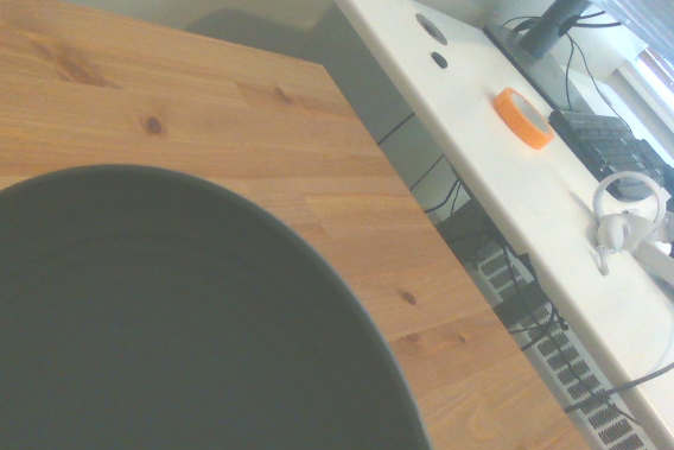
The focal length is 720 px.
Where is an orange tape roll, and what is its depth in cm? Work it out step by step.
Pixel: (525, 120)
Edge pixels: (499, 95), (547, 143)
Apparent size = √((547 − 499)² + (143 − 95)²) = 68 px
Actual size ≈ 10.3 cm
Depth = focal length × actual size / apparent size = 720 × 10.3 / 68 = 109.1 cm
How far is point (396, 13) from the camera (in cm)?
109.9
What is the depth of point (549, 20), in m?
1.549
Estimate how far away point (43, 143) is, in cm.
42.7
